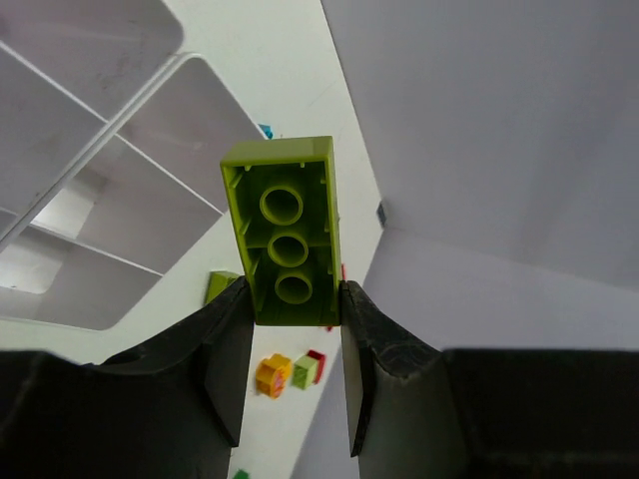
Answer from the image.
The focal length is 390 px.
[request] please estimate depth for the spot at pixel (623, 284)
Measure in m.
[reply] 0.864 metres
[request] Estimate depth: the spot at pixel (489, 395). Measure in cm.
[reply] 3.3 centimetres
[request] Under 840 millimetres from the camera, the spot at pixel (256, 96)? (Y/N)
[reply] Y
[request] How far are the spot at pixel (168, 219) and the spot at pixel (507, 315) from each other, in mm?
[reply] 902 millimetres
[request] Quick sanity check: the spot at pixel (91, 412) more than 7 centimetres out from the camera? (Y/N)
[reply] N
